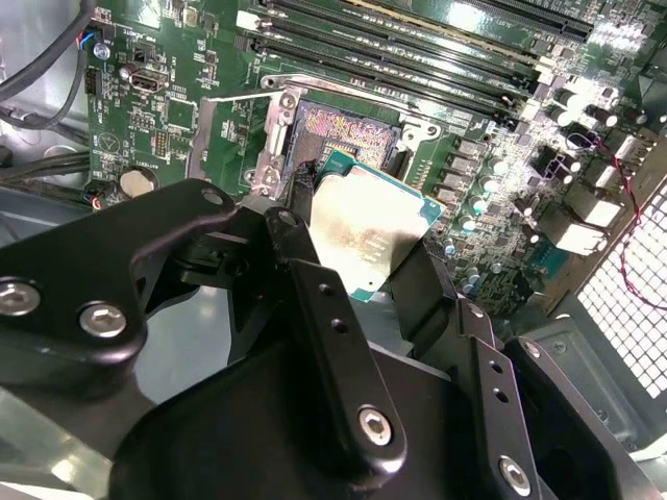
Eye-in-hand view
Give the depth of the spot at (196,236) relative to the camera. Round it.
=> 0.10 m
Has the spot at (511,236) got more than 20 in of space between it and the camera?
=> no
